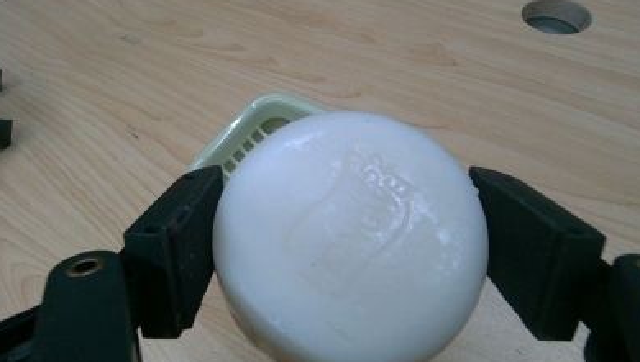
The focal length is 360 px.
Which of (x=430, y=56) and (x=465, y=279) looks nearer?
(x=465, y=279)

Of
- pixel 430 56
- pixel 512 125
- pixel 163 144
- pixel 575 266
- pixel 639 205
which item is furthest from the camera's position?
pixel 430 56

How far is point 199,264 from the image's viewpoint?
79mm

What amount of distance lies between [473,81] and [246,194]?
22.7cm

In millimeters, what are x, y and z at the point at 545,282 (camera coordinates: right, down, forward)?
(45, 20, 72)

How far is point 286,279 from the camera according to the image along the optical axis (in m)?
0.075

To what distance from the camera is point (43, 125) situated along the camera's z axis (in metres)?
0.279

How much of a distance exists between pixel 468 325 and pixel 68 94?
1.127ft

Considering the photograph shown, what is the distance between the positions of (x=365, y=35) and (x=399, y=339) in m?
0.275

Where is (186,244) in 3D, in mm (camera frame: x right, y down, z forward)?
(-28, 13, 73)

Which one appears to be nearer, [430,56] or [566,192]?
[566,192]

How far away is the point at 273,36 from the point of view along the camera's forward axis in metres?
0.310

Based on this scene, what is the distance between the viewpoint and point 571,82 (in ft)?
0.806

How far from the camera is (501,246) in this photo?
0.280ft

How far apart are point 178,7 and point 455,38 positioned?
0.881ft

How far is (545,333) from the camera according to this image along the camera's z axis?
0.074 metres

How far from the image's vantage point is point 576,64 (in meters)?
0.255

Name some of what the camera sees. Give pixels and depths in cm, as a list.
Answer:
- round white soap (353, 233): 7.7 cm
